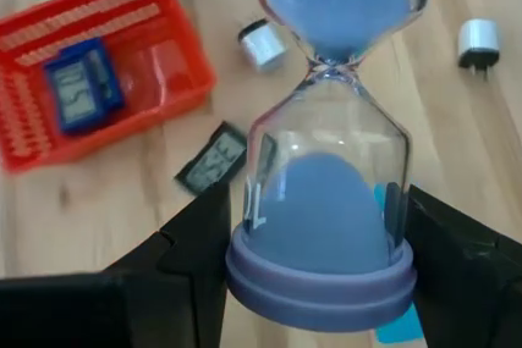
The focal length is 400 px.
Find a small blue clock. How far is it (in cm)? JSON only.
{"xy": [82, 88], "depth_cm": 30.0}
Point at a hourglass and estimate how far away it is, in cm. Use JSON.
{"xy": [325, 141], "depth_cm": 7.7}
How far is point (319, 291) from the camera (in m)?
0.07
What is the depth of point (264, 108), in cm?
33.4
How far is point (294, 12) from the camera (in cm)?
8.0
